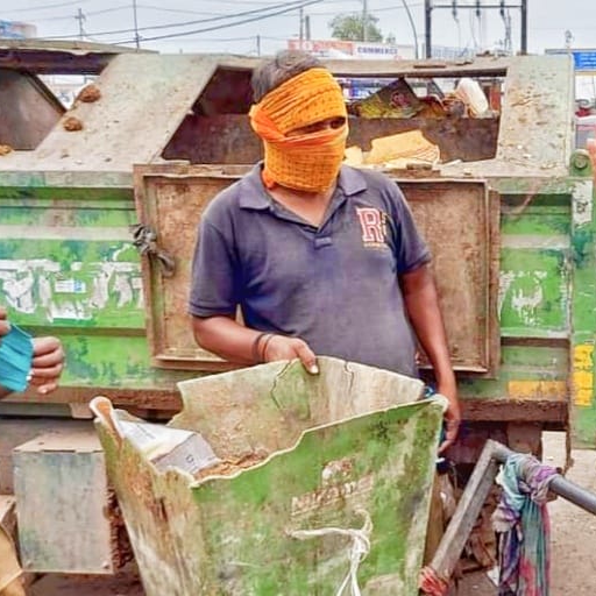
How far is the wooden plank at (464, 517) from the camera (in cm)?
211.5
